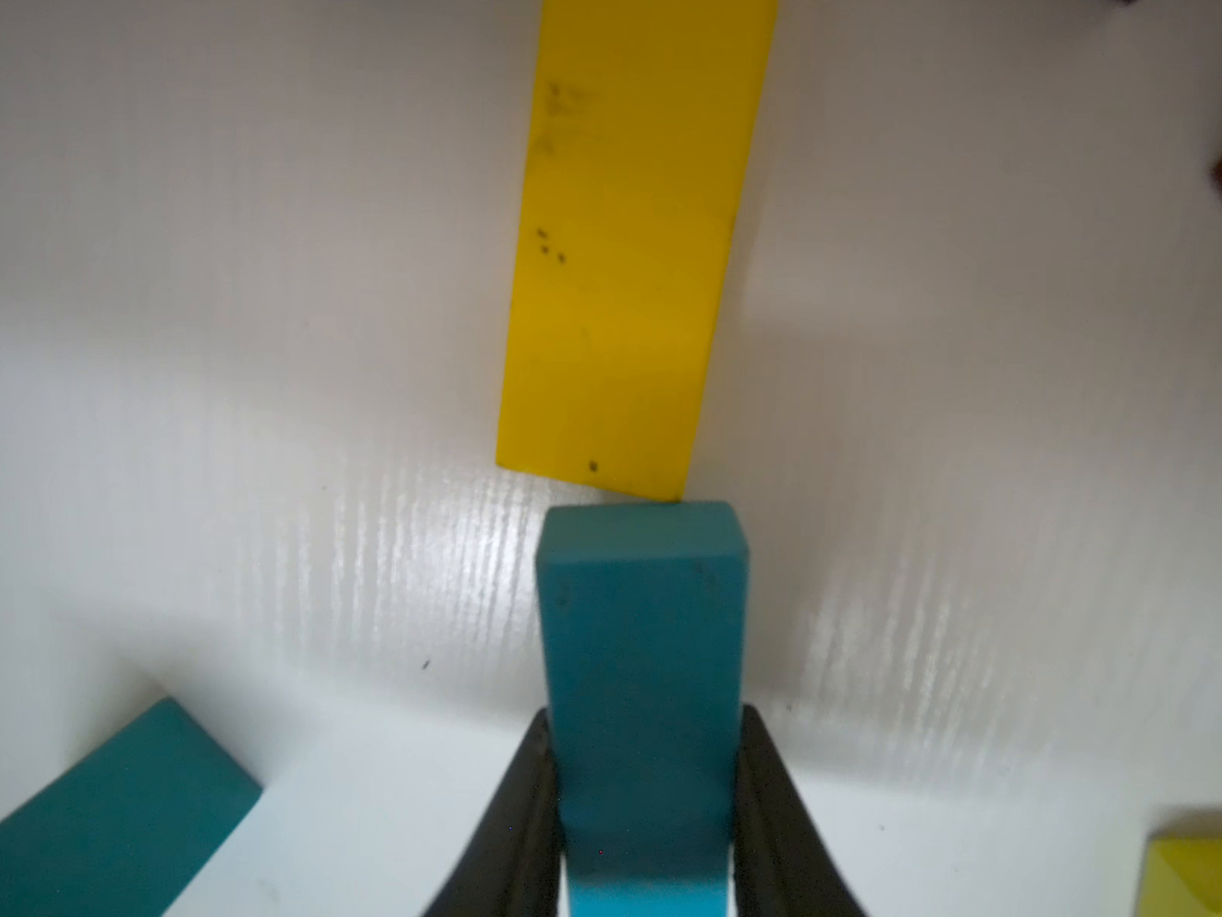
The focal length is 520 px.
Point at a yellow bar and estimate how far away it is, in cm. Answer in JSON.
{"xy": [651, 67], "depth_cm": 7.4}
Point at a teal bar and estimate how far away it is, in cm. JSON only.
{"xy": [640, 569], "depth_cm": 7.1}
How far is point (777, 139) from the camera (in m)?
0.085
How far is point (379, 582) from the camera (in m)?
0.103
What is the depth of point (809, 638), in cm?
10.5
